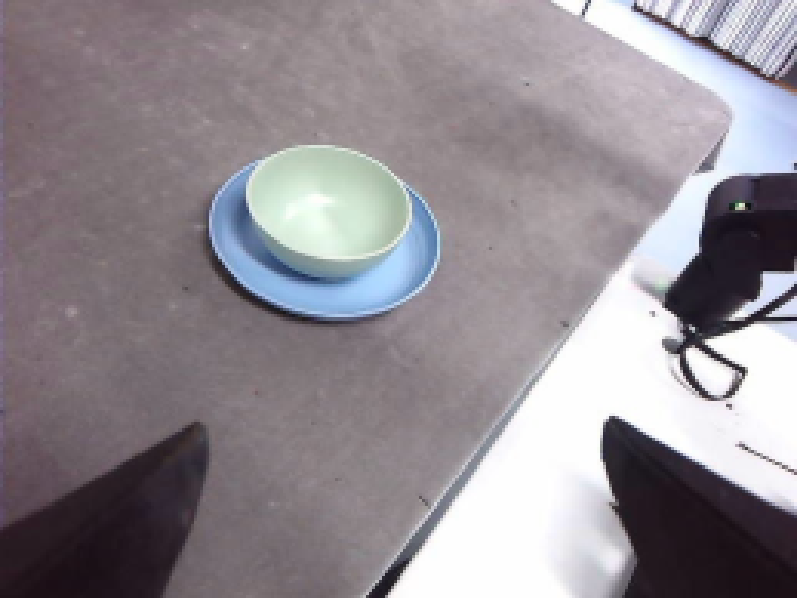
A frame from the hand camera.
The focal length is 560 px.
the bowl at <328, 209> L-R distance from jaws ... Left: 7.6cm.
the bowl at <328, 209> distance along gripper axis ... 41.9cm.
